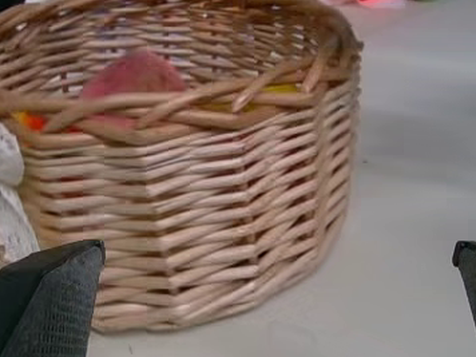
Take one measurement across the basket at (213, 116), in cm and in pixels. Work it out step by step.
Physical size ≈ 15.0 cm
Edge pixels: (24, 206), (363, 45)
Size in the image = √((363 − 24)² + (206 − 45)²) = 375 px
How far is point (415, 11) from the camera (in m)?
0.63
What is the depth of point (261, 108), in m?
0.18
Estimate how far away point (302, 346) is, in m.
0.20
